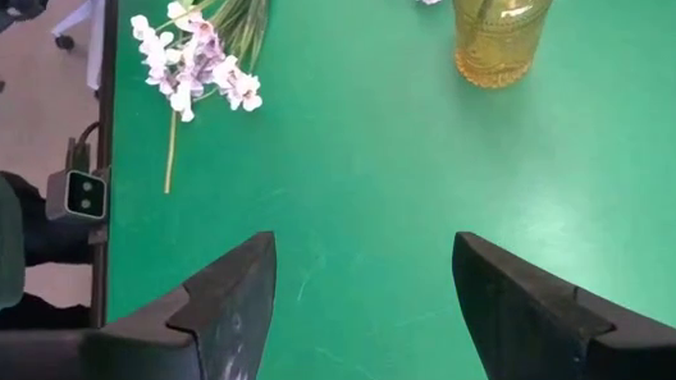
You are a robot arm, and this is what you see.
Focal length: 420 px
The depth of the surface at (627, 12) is 33cm.
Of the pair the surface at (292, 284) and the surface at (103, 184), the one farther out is the surface at (103, 184).
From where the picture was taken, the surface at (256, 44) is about 42cm away.
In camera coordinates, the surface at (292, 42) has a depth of 41cm.
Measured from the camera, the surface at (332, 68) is 39cm away.
